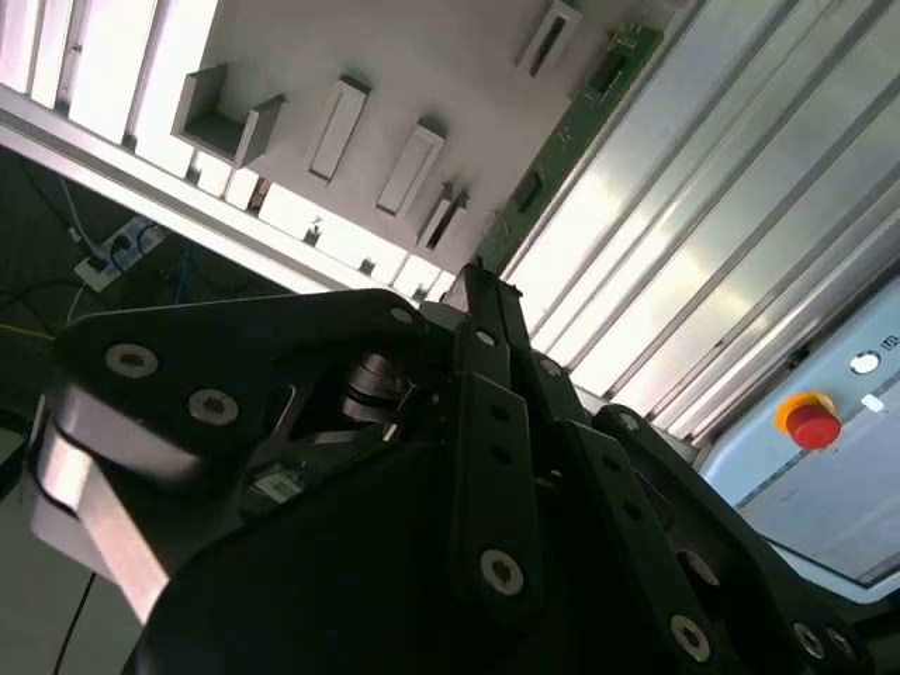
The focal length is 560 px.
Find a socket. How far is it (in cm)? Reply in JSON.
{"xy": [99, 280], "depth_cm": 129.3}
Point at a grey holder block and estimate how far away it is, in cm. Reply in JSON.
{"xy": [235, 141], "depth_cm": 30.0}
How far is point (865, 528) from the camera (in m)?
0.429
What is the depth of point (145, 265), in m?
1.274
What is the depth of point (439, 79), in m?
0.299
